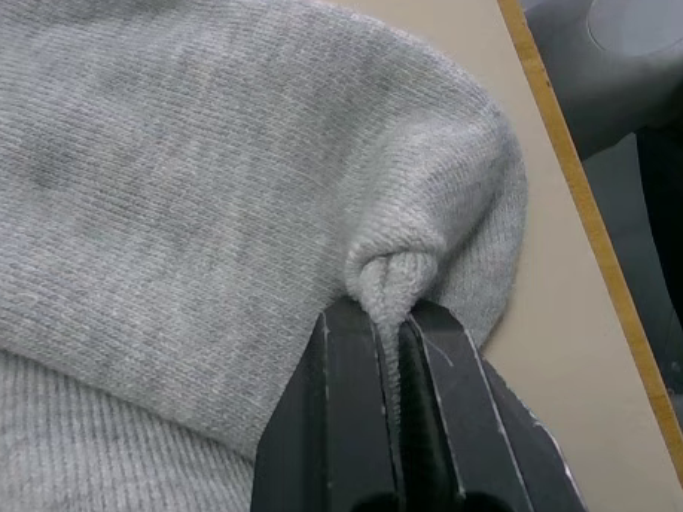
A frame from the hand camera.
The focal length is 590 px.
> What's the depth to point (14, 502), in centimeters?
7.7 cm.
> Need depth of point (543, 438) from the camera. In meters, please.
0.066 m.
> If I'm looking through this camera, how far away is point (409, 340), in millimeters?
76 mm.
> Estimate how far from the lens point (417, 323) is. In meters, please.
0.078 m.
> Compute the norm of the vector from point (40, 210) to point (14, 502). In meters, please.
0.045 m.
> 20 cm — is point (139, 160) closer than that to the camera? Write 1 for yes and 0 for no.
1
